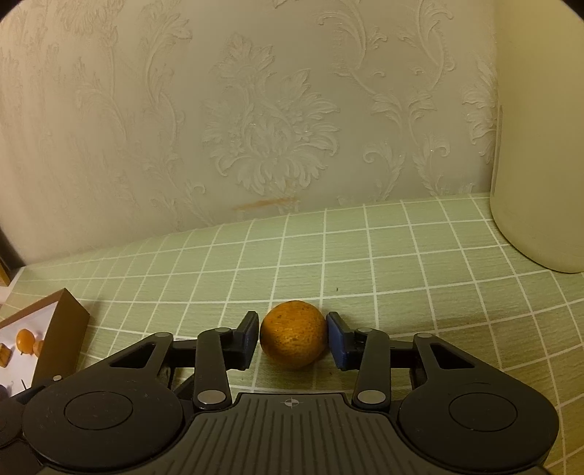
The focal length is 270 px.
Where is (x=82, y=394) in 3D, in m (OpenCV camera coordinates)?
(-0.052, 0.035, 0.046)

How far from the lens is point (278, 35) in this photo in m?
0.178

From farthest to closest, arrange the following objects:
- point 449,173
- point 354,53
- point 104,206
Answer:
point 104,206
point 449,173
point 354,53

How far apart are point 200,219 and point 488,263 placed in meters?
0.311

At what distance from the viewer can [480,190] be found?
241 mm

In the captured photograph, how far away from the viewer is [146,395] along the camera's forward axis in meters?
0.052

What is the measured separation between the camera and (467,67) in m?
0.163

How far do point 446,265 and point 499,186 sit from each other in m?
0.083

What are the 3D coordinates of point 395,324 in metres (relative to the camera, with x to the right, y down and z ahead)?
(0.064, 0.045, 0.157)

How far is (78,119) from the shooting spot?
23.5 centimetres

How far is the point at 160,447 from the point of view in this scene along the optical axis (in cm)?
3.8

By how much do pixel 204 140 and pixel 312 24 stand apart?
157mm

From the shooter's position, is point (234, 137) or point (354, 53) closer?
point (354, 53)

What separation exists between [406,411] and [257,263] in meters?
0.192

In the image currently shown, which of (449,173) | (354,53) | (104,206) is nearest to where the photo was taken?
(354,53)

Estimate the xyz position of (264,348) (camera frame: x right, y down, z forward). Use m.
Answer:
(-0.014, 0.048, 0.130)

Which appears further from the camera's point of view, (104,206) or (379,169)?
(104,206)

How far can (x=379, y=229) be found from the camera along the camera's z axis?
0.737ft

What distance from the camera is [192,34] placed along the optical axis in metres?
0.177

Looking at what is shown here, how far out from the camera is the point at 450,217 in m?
0.212

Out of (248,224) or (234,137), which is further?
(248,224)

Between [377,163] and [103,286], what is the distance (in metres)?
0.341

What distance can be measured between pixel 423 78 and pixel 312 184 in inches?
6.16
